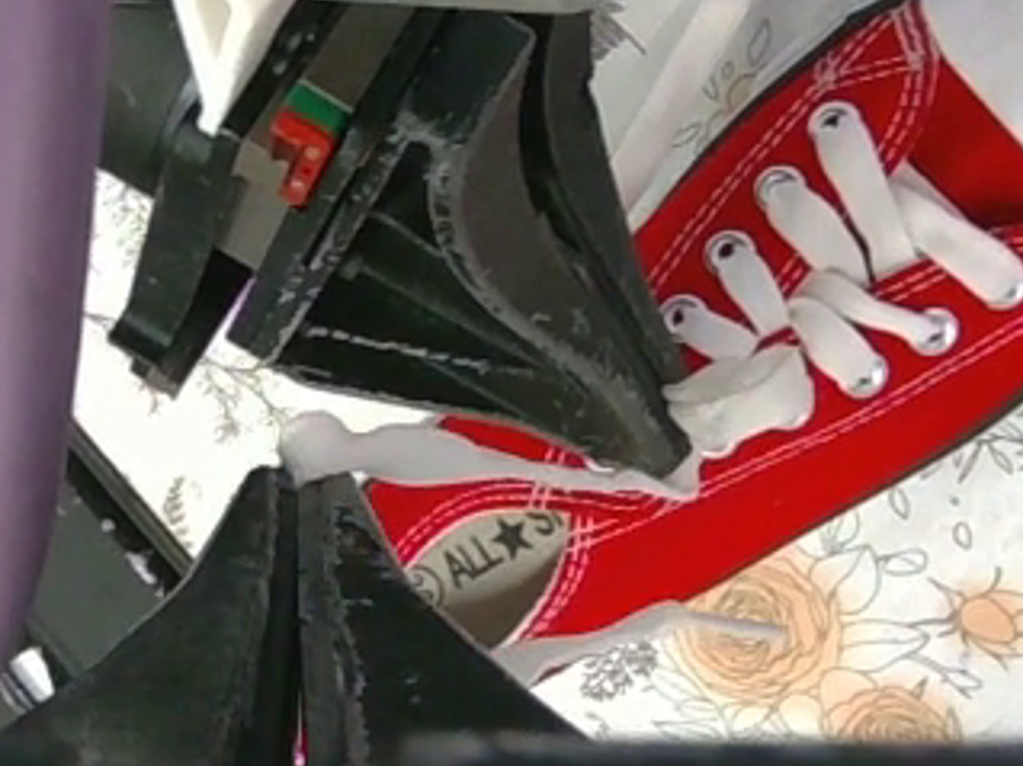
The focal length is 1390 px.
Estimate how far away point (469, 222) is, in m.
0.193
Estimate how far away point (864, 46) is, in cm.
27.4
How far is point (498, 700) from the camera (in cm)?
8.5
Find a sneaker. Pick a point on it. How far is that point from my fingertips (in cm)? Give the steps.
Where the fingertips would meet: at (300, 491), depth ~ 14.9 cm
Sneaker: at (931, 222), depth ~ 27.2 cm
Forward = object depth - fingertip depth = 27.2 - 14.9 = 12.3 cm
Right of the fingertips ~ 12.4 cm
Down from the fingertips ~ -3.7 cm
Distance = sqrt(forward**2 + right**2 + down**2) = sqrt(12.3**2 + 12.4**2 + (-3.7)**2) = 17.9 cm
